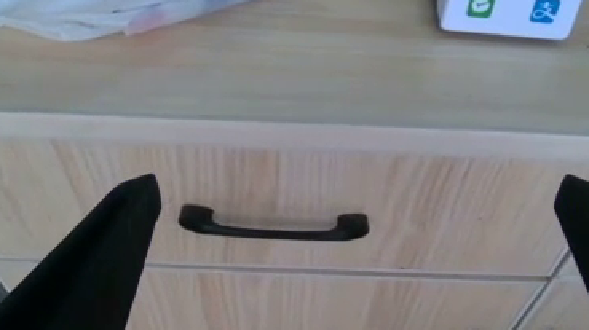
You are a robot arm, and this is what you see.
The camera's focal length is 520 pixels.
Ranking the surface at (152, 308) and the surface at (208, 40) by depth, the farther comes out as the surface at (152, 308).
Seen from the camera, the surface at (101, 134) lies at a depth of 32.5 centimetres.
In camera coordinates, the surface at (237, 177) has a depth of 34.9 centimetres.
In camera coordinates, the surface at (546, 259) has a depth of 39.9 centimetres.
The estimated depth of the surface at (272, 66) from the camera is 35.8 centimetres.
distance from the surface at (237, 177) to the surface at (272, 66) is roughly 7.8 centimetres
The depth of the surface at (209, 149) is 33.2 centimetres.
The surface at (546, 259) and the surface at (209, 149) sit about 27.4 centimetres from each other.
